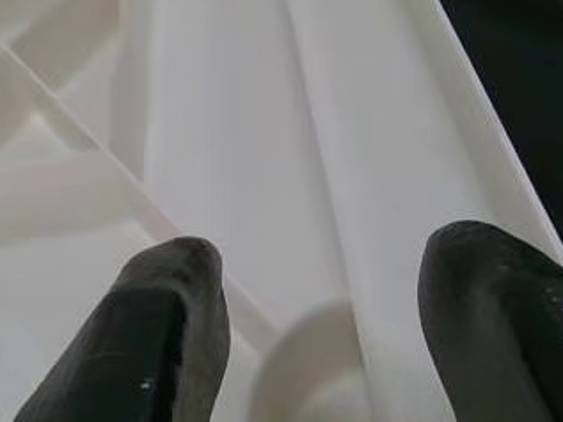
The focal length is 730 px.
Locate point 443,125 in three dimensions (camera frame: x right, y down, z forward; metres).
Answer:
(0.037, -0.020, 0.165)

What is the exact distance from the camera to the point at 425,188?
15.6 cm

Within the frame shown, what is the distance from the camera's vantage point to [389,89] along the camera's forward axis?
173mm

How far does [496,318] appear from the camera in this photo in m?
0.074

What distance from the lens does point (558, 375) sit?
63mm

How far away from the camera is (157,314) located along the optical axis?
72 mm

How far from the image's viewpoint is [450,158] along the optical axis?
16.1cm

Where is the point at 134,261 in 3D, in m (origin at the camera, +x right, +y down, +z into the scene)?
(-0.018, 0.006, 0.087)

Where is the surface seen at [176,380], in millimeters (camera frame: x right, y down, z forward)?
(-10, 15, 66)

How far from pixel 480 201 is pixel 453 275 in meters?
0.072

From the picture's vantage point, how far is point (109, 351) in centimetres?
6.8

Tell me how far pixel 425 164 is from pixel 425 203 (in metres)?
0.011

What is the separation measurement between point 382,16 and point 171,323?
5.66 inches

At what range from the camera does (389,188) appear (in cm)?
15.6

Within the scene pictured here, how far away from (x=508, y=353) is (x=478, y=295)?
0.012 metres

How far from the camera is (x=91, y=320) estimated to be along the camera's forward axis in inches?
2.86
